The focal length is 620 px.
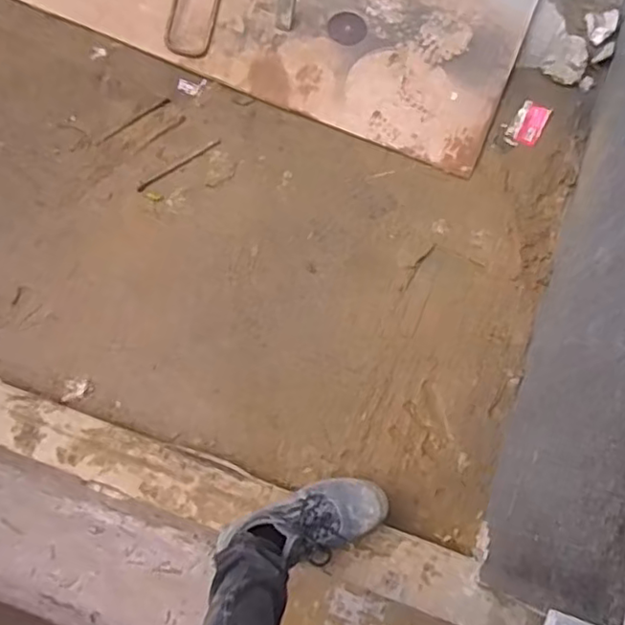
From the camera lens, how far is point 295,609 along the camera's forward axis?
135.7 centimetres

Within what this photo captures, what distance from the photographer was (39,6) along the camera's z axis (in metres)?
1.522

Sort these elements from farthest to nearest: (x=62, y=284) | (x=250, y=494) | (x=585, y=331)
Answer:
(x=62, y=284)
(x=250, y=494)
(x=585, y=331)

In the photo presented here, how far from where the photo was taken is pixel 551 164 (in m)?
1.433

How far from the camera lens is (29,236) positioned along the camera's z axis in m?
1.379

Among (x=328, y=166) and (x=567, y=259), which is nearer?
(x=567, y=259)

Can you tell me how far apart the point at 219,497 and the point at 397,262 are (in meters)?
0.609

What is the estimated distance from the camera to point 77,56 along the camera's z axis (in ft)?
4.876

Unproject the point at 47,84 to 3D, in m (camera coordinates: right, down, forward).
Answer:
(-0.613, -0.529, 1.451)

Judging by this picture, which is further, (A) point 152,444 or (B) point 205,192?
(B) point 205,192

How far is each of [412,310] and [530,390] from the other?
0.971 ft

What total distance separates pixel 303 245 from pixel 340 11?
644 mm

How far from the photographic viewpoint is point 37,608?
53.98 inches

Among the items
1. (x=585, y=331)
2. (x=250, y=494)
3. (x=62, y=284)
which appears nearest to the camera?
(x=585, y=331)

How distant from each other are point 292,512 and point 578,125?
112.7cm

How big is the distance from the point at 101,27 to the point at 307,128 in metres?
0.567

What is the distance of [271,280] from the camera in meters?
1.354

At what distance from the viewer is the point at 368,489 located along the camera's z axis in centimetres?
110.8

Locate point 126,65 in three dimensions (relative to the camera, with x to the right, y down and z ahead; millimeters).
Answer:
(-444, -593, 1492)

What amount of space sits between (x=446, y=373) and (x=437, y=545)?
33.8cm

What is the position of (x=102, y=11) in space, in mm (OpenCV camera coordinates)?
(-514, -741, 1526)

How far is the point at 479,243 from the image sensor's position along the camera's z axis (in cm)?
137.4
